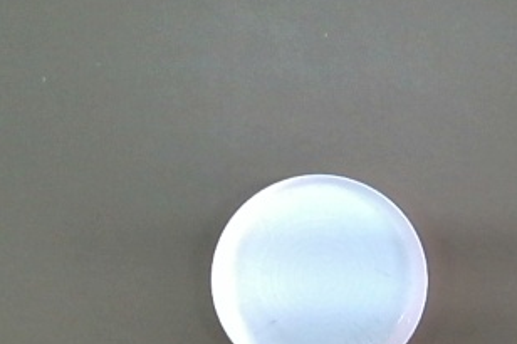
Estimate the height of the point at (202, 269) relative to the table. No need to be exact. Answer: Its height is 0.00 m.
